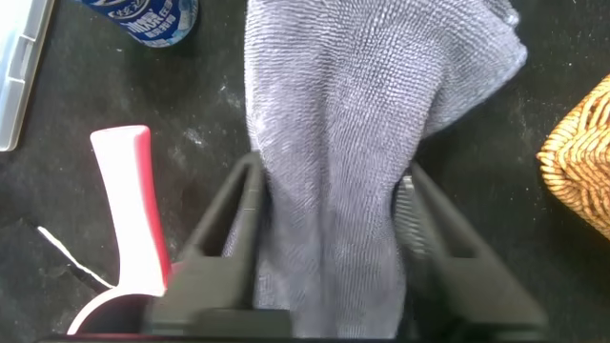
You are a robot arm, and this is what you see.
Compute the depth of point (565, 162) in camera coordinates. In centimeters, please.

roughly 14.8 centimeters

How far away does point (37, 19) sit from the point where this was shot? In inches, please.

roughly 7.7 inches

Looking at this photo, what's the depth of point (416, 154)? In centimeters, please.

roughly 17.2 centimeters

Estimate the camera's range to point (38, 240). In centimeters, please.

roughly 20.7 centimeters

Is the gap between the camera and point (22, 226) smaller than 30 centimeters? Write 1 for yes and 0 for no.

1

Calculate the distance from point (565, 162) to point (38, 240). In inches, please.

roughly 12.4 inches

